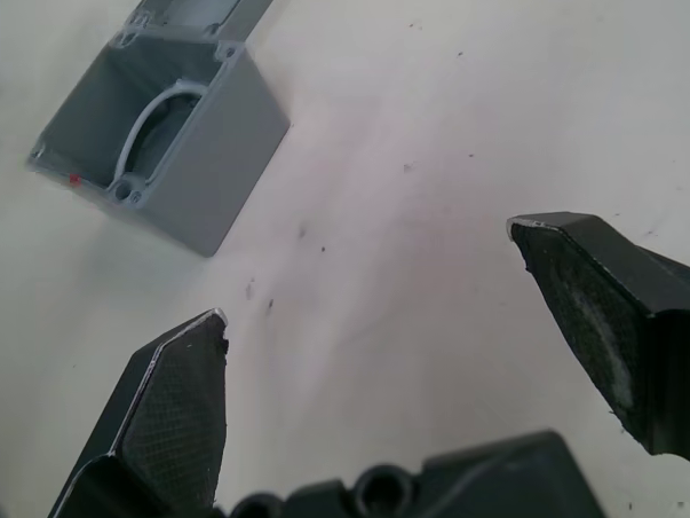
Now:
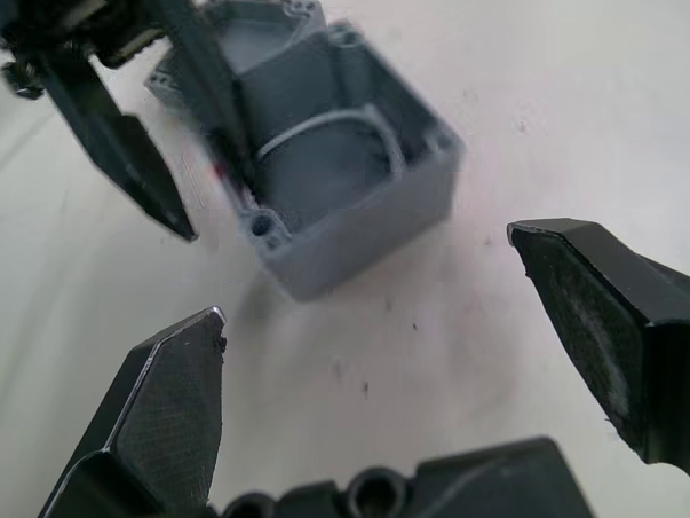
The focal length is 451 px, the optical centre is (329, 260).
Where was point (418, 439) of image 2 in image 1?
[323, 312]
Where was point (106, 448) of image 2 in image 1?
on the gripper
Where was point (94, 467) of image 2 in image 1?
on the gripper
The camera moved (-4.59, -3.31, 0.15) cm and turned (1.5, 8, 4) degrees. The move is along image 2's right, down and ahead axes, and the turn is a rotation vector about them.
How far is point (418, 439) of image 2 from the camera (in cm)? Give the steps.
Same point in image 1: (323, 312)
Lens distortion: small
Without the rotation = (323, 312) rotated by (-1.5, -8, -4) degrees = (264, 327)
Parallax in x = 264 - 418 = -154 px
Pixels from centre = 264 - 329 = -65 px
Depth = (focal length * move right - pixels from centre * move ahead) / parallax = (451 * (-4.59) - (-65) * 0.15) / (-154) = (-2070.09 - (-9.75)) / (-154) = -2060.34 / (-154) = 13.4 cm
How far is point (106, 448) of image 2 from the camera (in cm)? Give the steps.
Same point in image 1: it moves with the camera, so can't triangulate
Depth ≈ 6.2 cm
